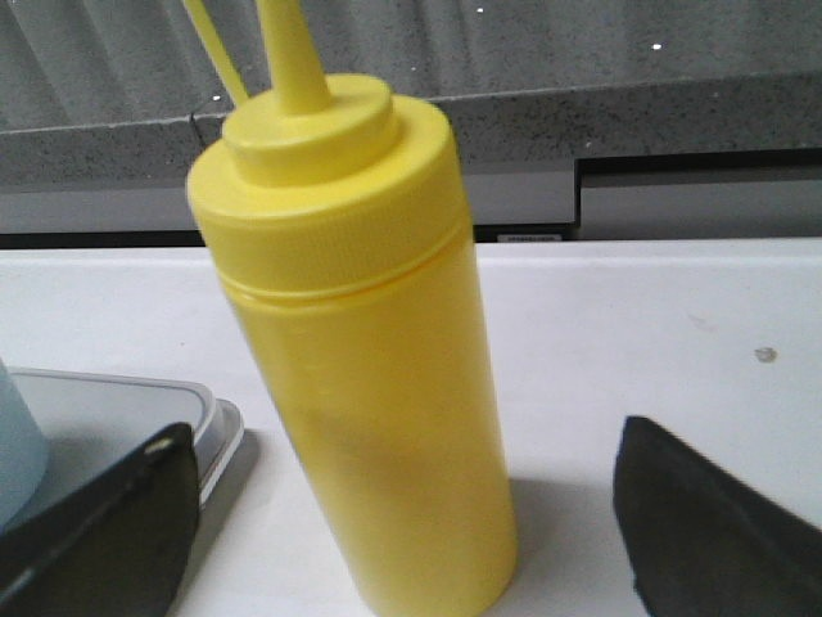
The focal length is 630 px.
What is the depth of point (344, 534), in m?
0.187
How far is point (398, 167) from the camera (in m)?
0.125
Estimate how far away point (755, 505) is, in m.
0.083
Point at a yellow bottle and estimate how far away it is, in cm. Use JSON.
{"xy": [326, 198], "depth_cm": 12.0}
